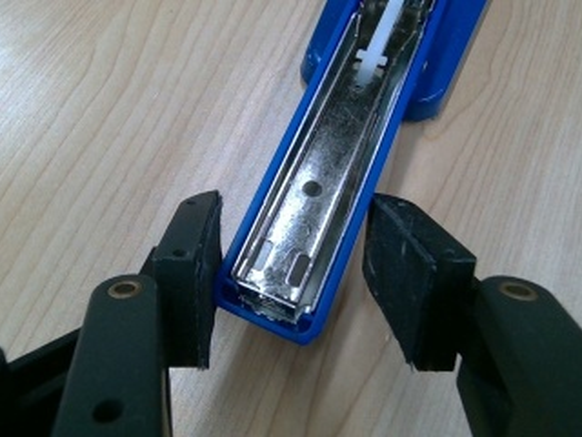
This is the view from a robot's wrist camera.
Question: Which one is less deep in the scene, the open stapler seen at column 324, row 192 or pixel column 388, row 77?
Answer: open stapler seen at column 324, row 192

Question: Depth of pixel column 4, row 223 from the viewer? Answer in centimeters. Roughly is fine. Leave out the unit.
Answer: 12

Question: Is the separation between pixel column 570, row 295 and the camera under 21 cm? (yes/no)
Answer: Yes

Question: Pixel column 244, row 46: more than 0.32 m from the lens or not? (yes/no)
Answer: No

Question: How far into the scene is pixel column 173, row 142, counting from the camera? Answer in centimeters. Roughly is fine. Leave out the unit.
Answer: 13

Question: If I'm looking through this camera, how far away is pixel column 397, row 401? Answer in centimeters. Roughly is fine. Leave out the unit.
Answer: 11

